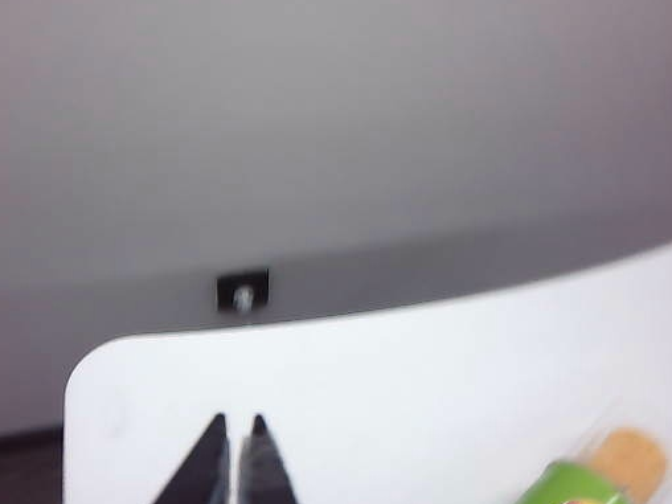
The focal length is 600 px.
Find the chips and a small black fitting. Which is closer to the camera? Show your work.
Chips: pixel (632, 459), depth ≈ 39.2 cm
Small black fitting: pixel (244, 293), depth ≈ 98.9 cm
Compare the depths: 39.2 < 98.9
Closer: chips
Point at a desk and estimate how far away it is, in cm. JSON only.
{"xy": [392, 378], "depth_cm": 50.2}
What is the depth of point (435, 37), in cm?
76.7
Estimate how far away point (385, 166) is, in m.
0.89
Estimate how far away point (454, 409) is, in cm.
48.3
